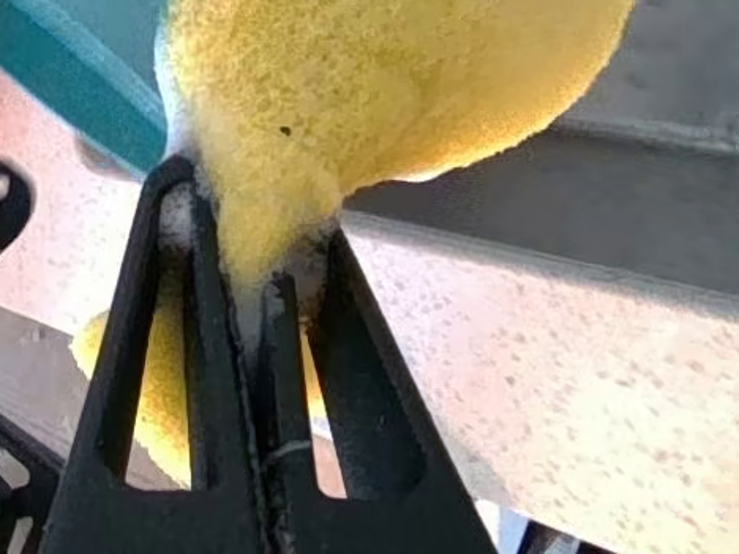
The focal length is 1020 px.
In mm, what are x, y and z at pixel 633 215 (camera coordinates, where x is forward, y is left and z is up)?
(462, -106, 27)

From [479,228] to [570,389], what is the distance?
0.242 feet

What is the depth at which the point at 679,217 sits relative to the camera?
18.08 inches

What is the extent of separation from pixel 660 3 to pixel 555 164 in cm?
10.4

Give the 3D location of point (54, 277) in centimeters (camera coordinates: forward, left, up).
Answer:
(55.2, 17.7, -0.1)

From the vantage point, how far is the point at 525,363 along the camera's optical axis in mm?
409

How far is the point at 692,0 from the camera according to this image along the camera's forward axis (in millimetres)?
555

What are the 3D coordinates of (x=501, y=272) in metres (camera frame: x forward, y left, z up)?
(0.407, -0.047, 0.002)

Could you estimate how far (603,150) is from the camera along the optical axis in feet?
1.860

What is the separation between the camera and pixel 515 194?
0.483 m

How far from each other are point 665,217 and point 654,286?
8.4cm

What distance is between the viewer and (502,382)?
41.6 cm

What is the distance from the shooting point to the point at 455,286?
41.8cm

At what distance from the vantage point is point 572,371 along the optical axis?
400mm

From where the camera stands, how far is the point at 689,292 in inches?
14.91
